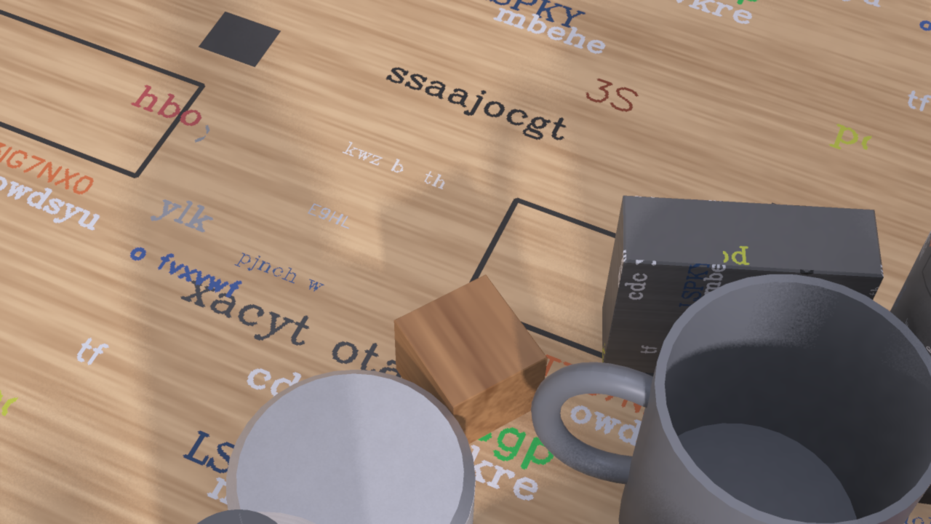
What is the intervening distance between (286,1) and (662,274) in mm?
256

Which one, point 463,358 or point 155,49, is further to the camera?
point 155,49

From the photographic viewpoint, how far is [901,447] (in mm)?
452

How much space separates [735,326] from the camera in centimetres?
46.1

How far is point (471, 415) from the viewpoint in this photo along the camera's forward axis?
1.640 feet

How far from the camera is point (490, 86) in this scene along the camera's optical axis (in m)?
0.62

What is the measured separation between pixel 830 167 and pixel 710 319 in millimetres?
177

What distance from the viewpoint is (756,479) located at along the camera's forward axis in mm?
508

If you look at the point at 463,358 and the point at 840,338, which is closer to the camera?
the point at 840,338

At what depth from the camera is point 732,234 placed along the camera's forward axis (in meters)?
0.48

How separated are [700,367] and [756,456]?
0.06 metres

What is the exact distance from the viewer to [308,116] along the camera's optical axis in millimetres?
607

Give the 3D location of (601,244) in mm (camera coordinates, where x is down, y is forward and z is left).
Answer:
(-7, 571, -56)

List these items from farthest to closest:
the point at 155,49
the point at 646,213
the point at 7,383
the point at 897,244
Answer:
the point at 155,49 > the point at 897,244 > the point at 7,383 > the point at 646,213

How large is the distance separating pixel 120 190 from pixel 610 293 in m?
0.21

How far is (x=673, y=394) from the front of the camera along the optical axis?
18.84 inches

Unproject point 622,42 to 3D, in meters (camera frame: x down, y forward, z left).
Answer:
(-0.100, 0.635, -0.071)

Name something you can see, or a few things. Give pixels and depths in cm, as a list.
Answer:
- mug (764,412): 51.1 cm
